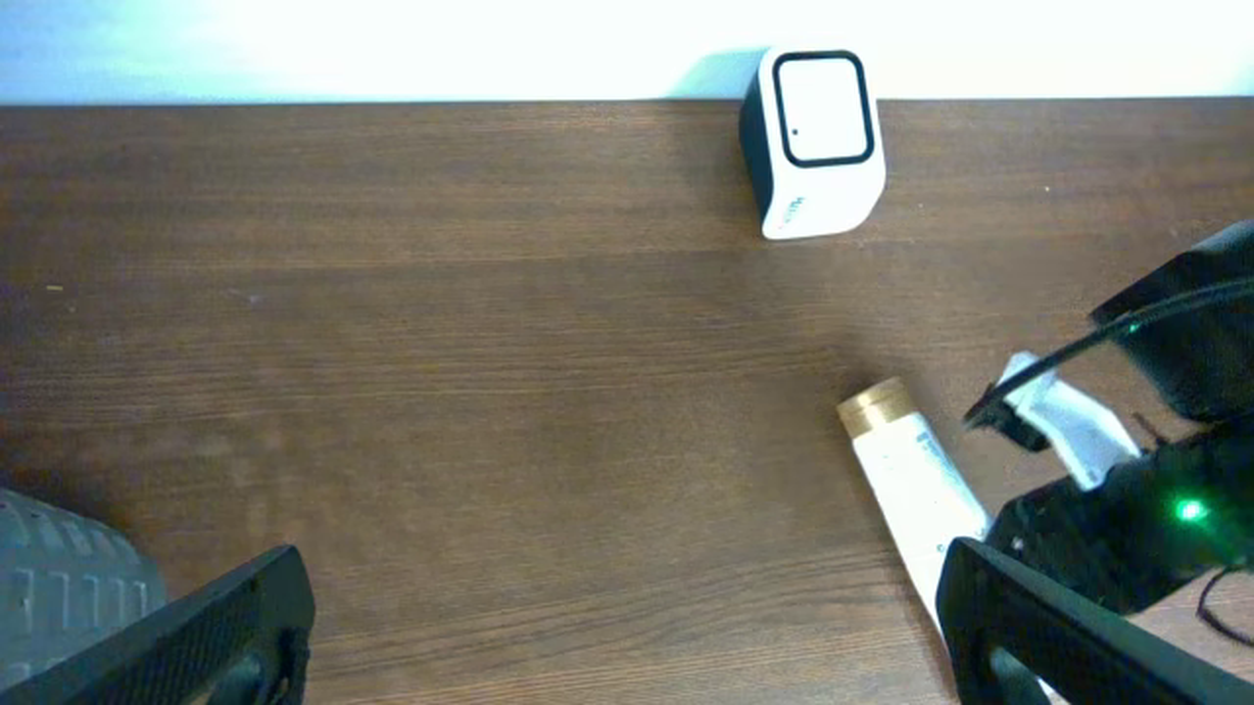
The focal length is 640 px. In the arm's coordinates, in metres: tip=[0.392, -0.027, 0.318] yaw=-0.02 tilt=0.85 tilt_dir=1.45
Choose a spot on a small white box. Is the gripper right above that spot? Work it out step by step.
Small white box: at (812, 143)
Going straight down, the gripper lands at: (567, 602)
Offset right in the picture ~ 0.161 m
Offset up in the picture ~ 0.308 m
Picture right, in the arm's axes = (cos(yaw), sin(yaw)) = (cos(-0.02), sin(-0.02)) = (1.000, -0.020)
Picture up, in the arm's axes = (-sin(yaw), cos(yaw)) = (0.020, 1.000)
Move = offset right * picture right + offset up * picture up = 0.161 * (1.000, -0.020) + 0.308 * (0.020, 1.000) = (0.167, 0.305) m
Goal = tip + move = (0.392, -0.027) + (0.167, 0.305) = (0.559, 0.278) m
Length of the move = sqrt(0.167**2 + 0.305**2) = 0.348 m
Lined up (within 0.02 m)? 0.348 >= 0.02, so no
